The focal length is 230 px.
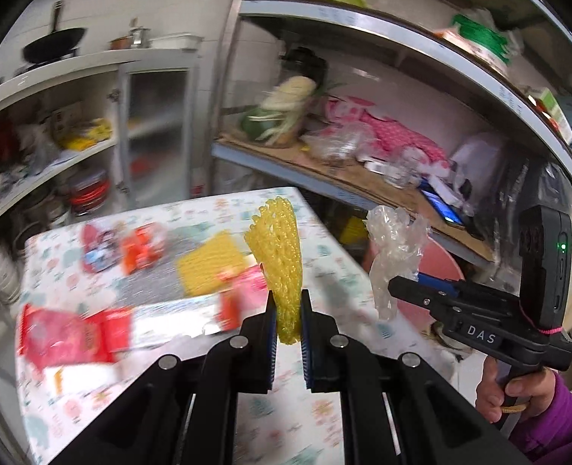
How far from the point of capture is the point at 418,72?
0.560m

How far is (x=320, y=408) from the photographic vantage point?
0.572 feet

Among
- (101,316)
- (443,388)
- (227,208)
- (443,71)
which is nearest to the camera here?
(443,388)

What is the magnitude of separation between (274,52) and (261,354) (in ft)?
3.133

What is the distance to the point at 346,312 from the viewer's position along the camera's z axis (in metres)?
0.274

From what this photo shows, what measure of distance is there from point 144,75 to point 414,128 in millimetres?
926

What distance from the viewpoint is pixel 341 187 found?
0.507m

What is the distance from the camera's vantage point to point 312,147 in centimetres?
53.4

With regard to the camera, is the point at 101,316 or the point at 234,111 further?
the point at 234,111

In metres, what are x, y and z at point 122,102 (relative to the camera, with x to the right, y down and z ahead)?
(-0.577, -0.462, 0.574)

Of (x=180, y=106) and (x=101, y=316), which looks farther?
(x=180, y=106)

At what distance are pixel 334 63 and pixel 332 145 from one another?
43.2 centimetres

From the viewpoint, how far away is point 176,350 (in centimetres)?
18.6

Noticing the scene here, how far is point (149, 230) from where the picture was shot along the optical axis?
0.224 m

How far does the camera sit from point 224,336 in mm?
215

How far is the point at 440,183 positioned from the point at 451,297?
615 mm

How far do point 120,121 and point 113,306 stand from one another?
76.7 centimetres

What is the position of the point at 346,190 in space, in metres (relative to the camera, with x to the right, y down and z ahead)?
(0.136, -0.095, 0.508)

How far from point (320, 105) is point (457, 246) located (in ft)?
2.027

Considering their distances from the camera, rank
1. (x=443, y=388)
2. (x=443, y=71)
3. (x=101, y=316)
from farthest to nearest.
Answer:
(x=443, y=71) > (x=101, y=316) > (x=443, y=388)

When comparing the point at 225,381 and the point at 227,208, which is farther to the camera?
the point at 227,208

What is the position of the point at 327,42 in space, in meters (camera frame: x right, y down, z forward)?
(0.143, -0.671, 0.609)

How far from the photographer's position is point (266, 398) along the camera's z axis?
17.5cm
